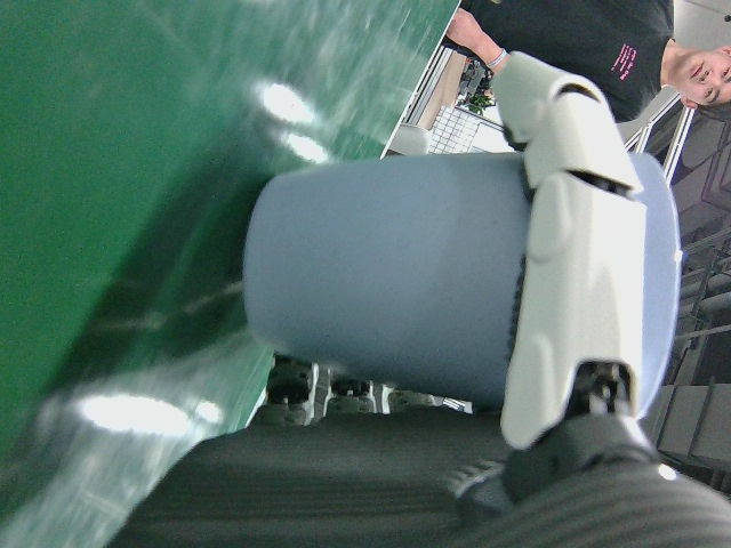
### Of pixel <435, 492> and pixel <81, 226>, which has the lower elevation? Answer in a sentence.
It's pixel <81, 226>.

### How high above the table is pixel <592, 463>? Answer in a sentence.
Its height is 3.1 inches.

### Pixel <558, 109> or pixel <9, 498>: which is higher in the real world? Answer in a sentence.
Pixel <558, 109> is higher.

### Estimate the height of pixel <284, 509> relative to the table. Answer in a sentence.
Its height is 1.8 inches.

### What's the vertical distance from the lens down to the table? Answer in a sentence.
It's 2.0 inches up.

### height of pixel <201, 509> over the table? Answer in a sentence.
It's 1.3 inches up.

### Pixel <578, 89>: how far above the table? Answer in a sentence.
Its height is 2.5 inches.

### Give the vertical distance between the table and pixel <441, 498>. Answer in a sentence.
It's 2.6 inches up.

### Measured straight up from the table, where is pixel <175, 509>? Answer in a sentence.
It's 1.2 inches up.

